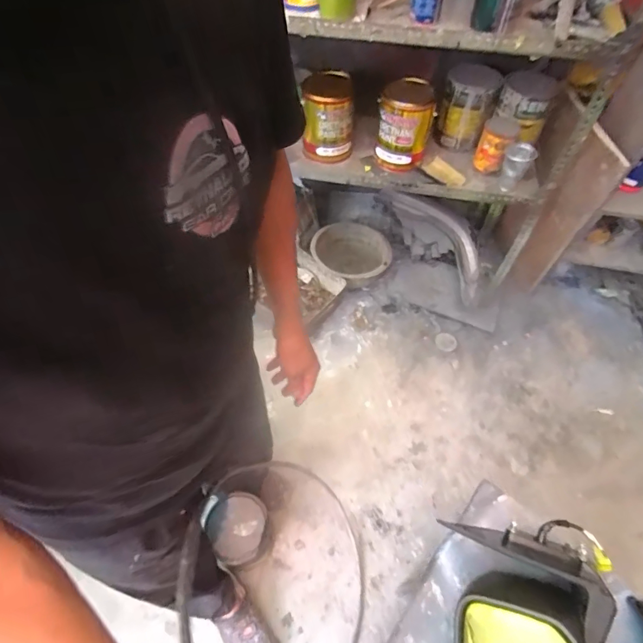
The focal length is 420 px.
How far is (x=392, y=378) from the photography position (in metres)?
1.459

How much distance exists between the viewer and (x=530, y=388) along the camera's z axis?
1427mm

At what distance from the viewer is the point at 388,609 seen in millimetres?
1086

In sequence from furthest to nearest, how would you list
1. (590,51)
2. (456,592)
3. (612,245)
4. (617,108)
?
(612,245) > (617,108) > (590,51) > (456,592)

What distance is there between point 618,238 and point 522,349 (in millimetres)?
484

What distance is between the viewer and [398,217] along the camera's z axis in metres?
1.581

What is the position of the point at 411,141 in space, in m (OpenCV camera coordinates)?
(0.259, -0.516, 1.193)

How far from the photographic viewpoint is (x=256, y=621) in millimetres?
1060

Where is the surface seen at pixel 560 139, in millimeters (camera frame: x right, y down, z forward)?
(712, -541, 1235)

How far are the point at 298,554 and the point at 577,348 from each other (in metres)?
1.204

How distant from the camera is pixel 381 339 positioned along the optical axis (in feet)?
5.004

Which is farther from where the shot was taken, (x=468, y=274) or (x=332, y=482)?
(x=468, y=274)

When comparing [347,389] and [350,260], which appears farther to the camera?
[350,260]

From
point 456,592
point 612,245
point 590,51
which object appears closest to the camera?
point 456,592

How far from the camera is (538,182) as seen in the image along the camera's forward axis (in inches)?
48.65

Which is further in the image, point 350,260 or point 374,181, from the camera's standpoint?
point 350,260

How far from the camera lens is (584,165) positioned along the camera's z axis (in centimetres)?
120.6

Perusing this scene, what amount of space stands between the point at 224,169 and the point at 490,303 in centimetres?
137.3

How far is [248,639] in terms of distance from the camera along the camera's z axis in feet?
3.378

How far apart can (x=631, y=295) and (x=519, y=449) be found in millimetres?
798

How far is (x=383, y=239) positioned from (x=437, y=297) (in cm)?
31.4

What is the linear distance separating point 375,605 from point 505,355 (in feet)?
2.940

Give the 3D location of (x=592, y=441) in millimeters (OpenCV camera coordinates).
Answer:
(880, 388, 1349)
